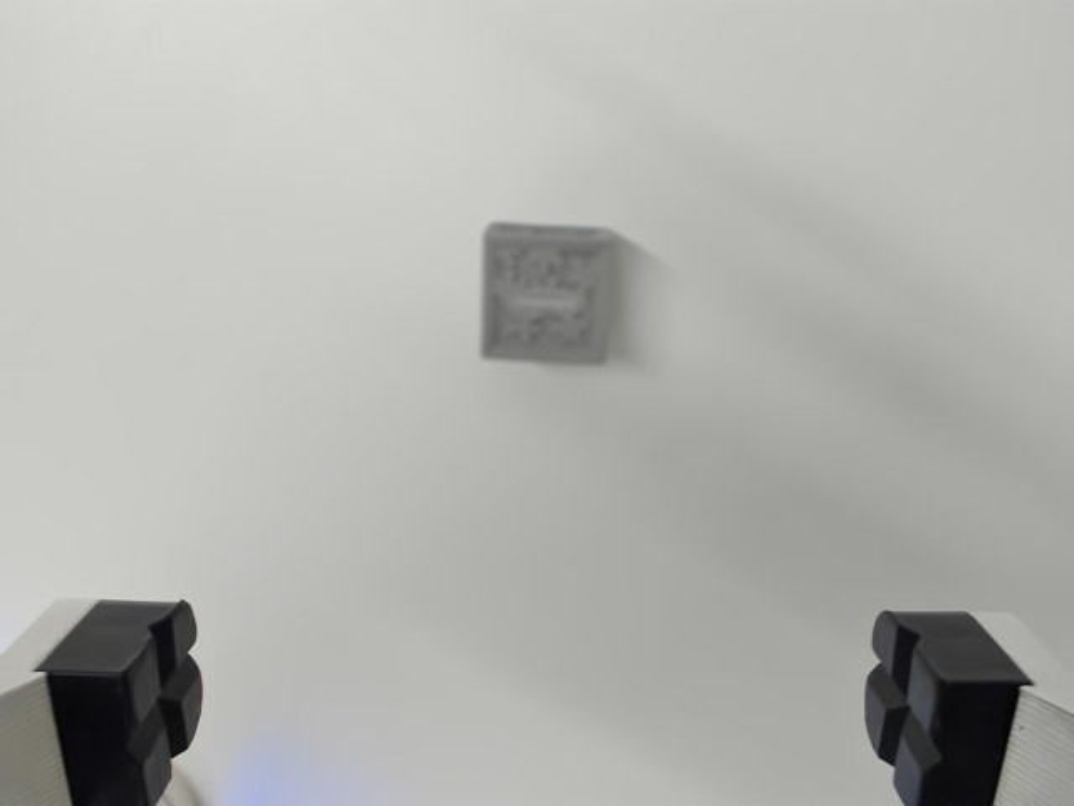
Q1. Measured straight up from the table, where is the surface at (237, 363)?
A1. The surface at (237, 363) is 0.0 inches above the table.

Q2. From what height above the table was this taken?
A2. The camera is 15.9 inches above the table.

